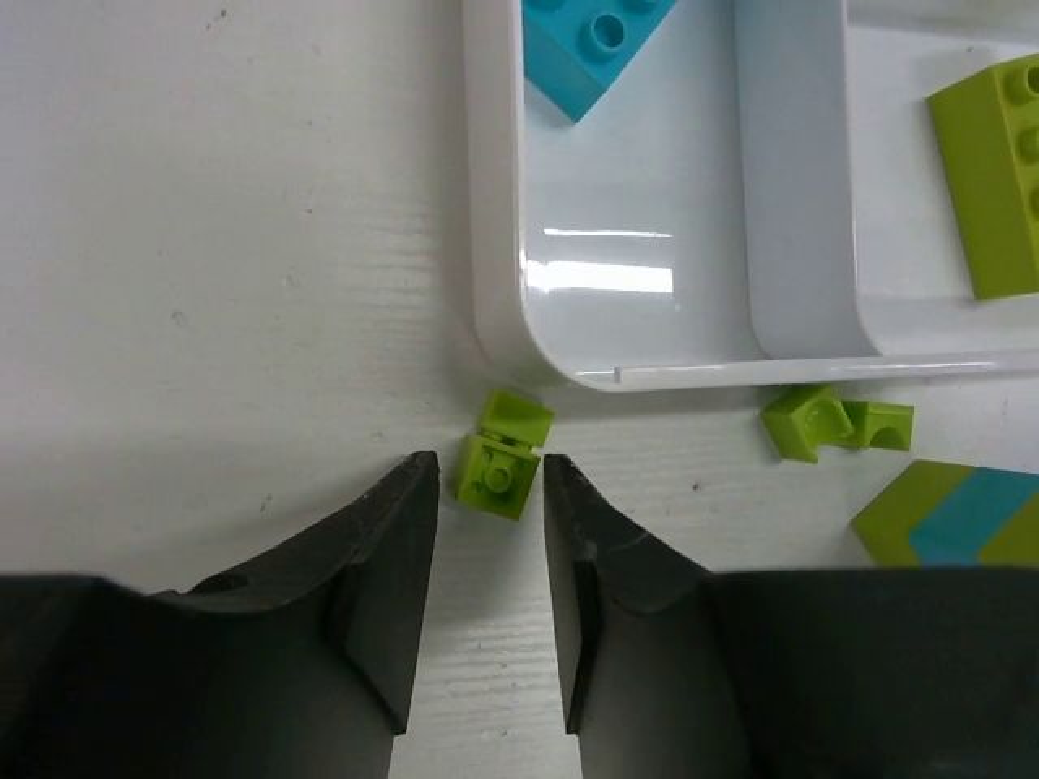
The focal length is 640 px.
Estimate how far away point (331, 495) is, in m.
0.15
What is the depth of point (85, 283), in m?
0.13
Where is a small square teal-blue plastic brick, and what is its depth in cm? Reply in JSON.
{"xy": [578, 41], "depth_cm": 13.8}
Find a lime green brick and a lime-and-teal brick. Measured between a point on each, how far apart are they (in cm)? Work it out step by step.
Lime green brick: at (986, 114), depth ≈ 17.2 cm
Lime-and-teal brick: at (944, 515), depth ≈ 16.7 cm
Difference across the image ≈ 11.0 cm
Depth difference = 17.2 − 16.7 = 0.5 cm
Straight-line distance = √(difference across the image² + depth difference²) = √(11.0² + 0.5²) = 11.0 cm
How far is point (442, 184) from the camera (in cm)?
15.2
